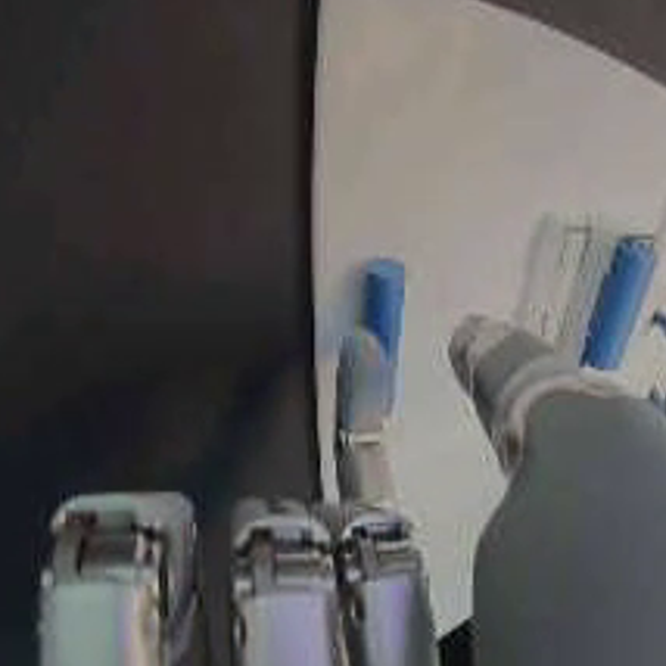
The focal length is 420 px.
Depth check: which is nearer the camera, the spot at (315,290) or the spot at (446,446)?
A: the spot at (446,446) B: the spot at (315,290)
B: the spot at (315,290)
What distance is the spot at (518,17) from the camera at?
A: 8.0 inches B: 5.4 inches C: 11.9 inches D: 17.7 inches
B: 5.4 inches
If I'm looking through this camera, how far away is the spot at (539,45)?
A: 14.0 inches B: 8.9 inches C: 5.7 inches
C: 5.7 inches
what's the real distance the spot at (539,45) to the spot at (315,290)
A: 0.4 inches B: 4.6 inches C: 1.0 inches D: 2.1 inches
B: 4.6 inches
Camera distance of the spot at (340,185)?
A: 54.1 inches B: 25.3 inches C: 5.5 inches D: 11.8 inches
C: 5.5 inches
